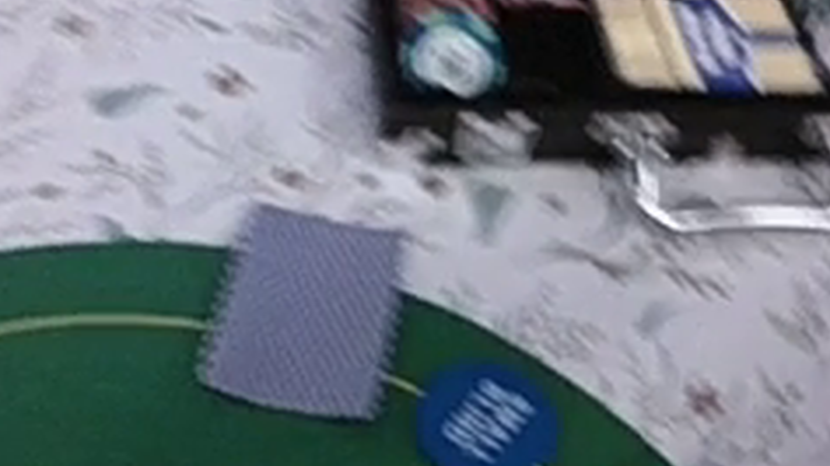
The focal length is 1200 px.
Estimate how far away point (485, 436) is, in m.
0.404
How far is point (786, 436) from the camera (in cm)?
43.3
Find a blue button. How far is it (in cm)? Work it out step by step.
Location: (485, 422)
Edges: (418, 427), (558, 427)
Size in the image = 558 - 418 = 140 px
Physical size: about 4.8 cm
Depth = focal length * physical size / size in the image = 1200 * 4.8 / 140 = 41.1 cm
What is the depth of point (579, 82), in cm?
49.0
